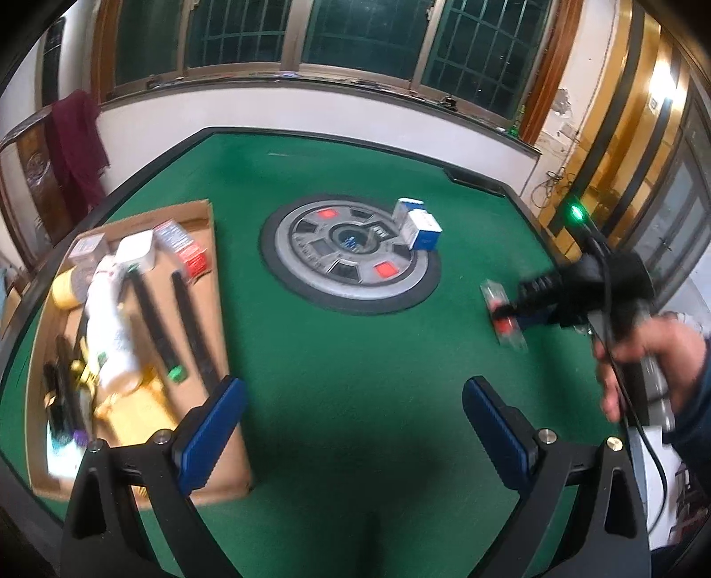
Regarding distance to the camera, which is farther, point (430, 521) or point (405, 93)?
point (405, 93)

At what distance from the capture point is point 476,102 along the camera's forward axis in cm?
108.1

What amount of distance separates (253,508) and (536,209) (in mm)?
1795

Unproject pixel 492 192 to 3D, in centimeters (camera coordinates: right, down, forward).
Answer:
(34.3, -26.9, 58.8)

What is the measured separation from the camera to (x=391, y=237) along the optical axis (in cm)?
35.5

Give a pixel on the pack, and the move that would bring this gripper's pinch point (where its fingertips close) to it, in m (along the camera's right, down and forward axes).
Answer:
[505, 327], offset (0.170, -0.004, 0.147)

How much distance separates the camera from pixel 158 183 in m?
0.36

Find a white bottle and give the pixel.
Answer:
(111, 320)

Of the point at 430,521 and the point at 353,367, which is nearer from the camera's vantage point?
the point at 430,521

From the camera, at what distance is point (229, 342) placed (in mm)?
215

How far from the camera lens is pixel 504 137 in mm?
1067

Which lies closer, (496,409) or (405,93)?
(496,409)

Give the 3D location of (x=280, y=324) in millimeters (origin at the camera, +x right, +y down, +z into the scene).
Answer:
(-67, 22, 238)

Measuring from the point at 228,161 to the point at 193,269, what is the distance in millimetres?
332

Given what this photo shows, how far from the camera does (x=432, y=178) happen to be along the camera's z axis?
0.55m

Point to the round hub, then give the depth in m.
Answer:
[310,248], 0.309 m

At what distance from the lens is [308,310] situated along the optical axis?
25.5 centimetres

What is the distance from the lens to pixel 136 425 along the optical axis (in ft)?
0.40

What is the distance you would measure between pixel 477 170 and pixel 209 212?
137.8cm
